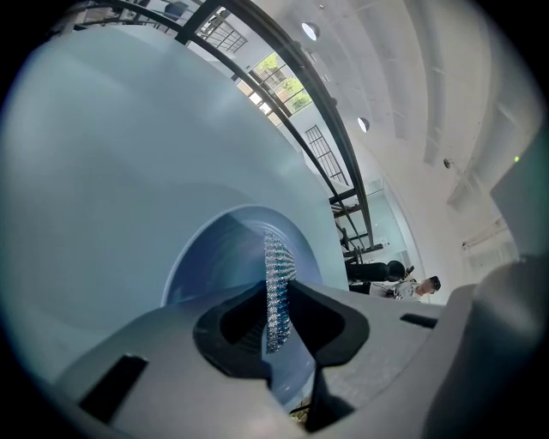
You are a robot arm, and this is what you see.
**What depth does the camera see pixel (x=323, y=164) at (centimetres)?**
509.6 cm.

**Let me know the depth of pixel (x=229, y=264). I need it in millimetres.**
125 mm.

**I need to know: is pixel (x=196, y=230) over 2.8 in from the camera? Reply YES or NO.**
YES.

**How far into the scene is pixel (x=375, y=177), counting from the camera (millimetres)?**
3835 mm.

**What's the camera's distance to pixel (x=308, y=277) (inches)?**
8.9 in.

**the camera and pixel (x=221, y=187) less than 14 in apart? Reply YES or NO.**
YES.

